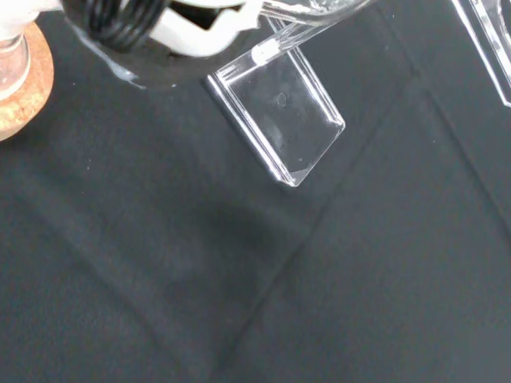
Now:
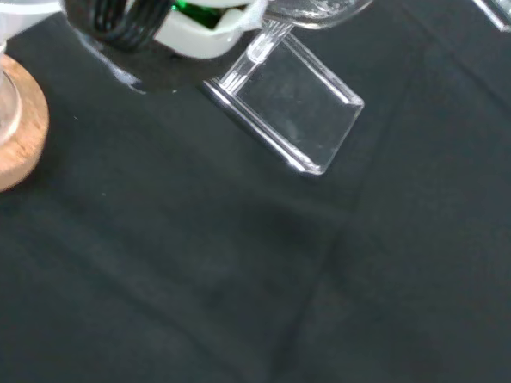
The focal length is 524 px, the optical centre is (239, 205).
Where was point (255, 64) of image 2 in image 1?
[256, 65]
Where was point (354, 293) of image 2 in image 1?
[302, 305]
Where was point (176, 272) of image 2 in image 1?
[146, 260]
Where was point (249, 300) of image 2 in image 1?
[208, 298]
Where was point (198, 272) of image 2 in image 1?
[166, 263]
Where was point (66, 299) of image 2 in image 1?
[34, 269]
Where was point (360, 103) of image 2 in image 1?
[342, 124]
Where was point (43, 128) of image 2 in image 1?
[46, 93]
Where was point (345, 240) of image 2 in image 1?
[304, 254]
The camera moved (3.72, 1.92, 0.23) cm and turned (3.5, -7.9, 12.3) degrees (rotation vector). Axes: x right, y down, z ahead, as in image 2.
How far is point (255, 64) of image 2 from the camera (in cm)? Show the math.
Same point in image 1: (256, 65)
Lens distortion: small
With the camera's turn undone = (256, 65) rotated by (-3.5, 7.9, -12.3) degrees = (301, 89)
Parallax in x = 301 - 255 = 46 px
Pixels from centre = 301 - 239 = 62 px
Depth = (focal length * move right - pixels from centre * move ahead) / parallax = (524 * 3.72 - 62 * 0.23) / 46 = (1949.28 - 14.26) / 46 = 1935.02 / 46 = 42.1 cm
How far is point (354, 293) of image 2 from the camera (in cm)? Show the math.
Same point in image 1: (302, 305)
Lens distortion: small
With the camera's turn undone = (302, 305) rotated by (-3.5, 7.9, -12.3) degrees = (402, 317)
Parallax in x = 402 - 354 = 48 px
Pixels from centre = 402 - 239 = 163 px
Depth = (focal length * move right - pixels from centre * move ahead) / parallax = (524 * 3.72 - 163 * 0.23) / 48 = (1949.28 - 37.49) / 48 = 1911.79 / 48 = 39.8 cm
